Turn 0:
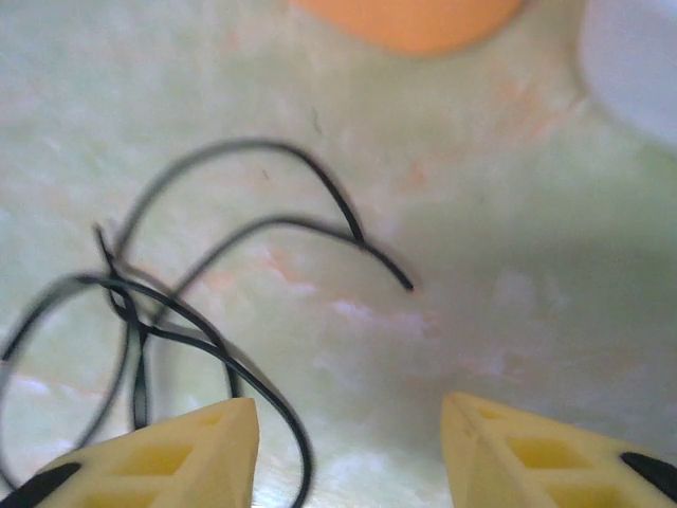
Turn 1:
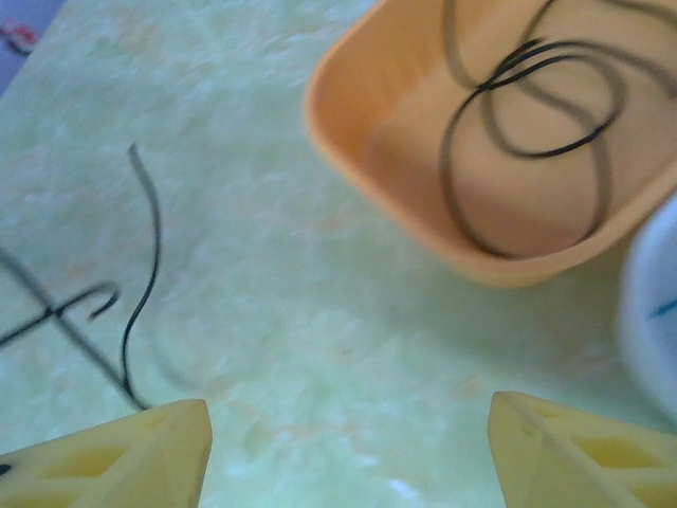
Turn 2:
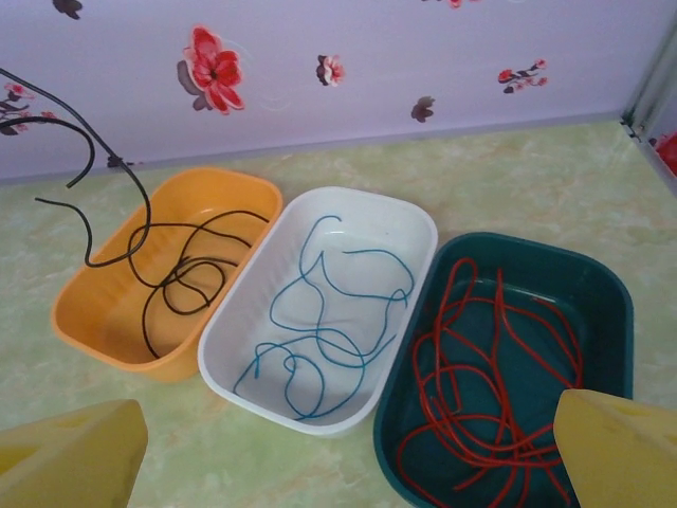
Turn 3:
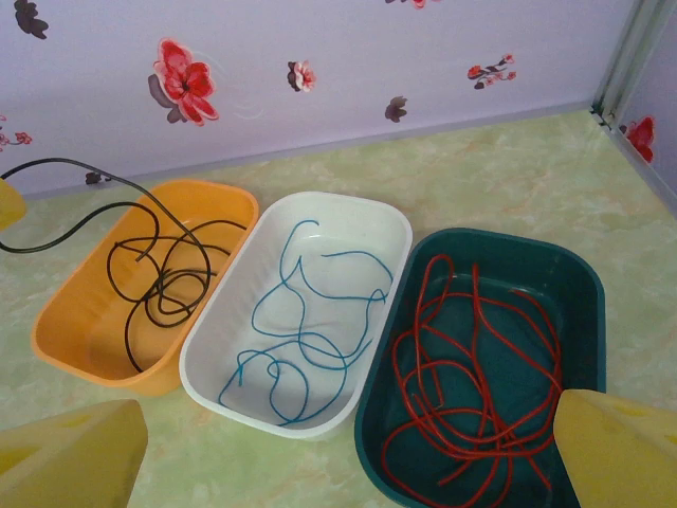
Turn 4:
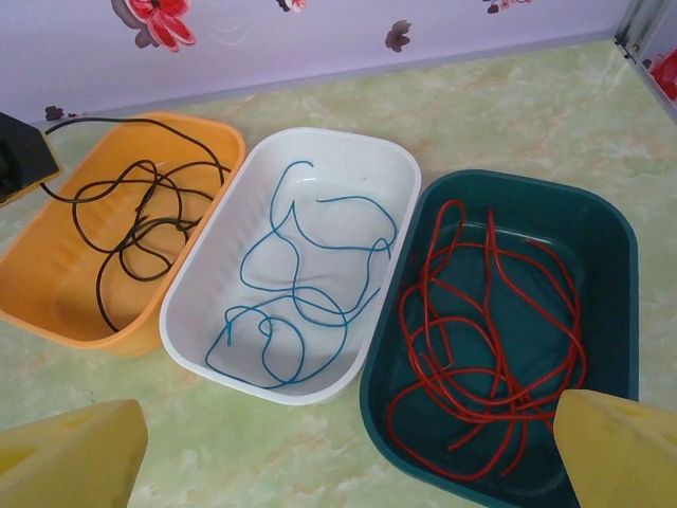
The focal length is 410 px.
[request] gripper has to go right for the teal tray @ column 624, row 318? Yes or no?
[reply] Yes.
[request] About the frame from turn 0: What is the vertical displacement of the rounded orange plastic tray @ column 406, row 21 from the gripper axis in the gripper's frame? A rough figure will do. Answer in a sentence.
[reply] Aligning the fingers with the rounded orange plastic tray @ column 406, row 21, as seen in the wrist camera, takes a vertical move of 9 centimeters up.
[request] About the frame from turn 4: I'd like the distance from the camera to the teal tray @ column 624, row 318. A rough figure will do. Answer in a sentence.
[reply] The distance between the camera and the teal tray @ column 624, row 318 comes out to 28 centimeters.
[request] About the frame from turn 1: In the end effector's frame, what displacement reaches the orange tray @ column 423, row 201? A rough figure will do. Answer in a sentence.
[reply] The three-part move needed to put the fingertips on the orange tray @ column 423, row 201 is 5 centimeters to the right, 0 centimeters up and 16 centimeters forward.
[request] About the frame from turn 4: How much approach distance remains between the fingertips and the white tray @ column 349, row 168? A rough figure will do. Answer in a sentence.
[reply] Measured along the approach axis, the fingertips are short of the white tray @ column 349, row 168 by 35 centimeters.
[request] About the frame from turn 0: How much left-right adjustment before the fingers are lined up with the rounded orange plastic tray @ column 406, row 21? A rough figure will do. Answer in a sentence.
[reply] The left/right gap between the gripper fingers and the rounded orange plastic tray @ column 406, row 21 measures 2 centimeters to the right.
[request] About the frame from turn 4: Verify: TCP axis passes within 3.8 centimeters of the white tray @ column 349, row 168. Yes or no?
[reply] Yes.
